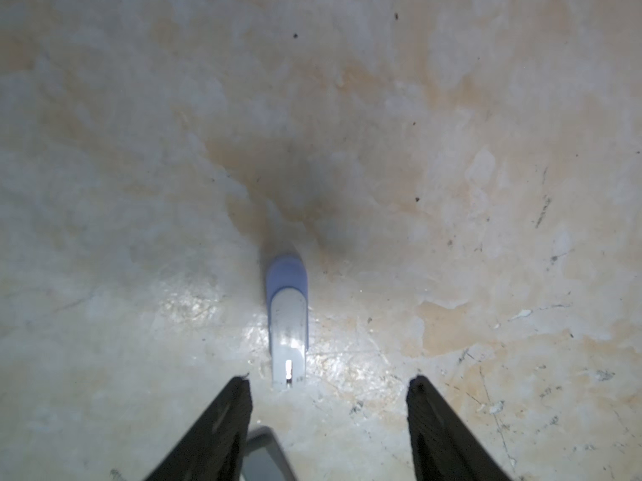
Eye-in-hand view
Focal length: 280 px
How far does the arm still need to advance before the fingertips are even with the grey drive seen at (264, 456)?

1.5 centimeters

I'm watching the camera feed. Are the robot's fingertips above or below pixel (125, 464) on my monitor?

Above

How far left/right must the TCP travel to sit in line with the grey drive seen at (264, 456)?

Left: 3.6 centimeters

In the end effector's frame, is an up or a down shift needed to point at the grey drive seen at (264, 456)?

Down

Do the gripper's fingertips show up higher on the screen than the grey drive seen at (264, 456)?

Yes

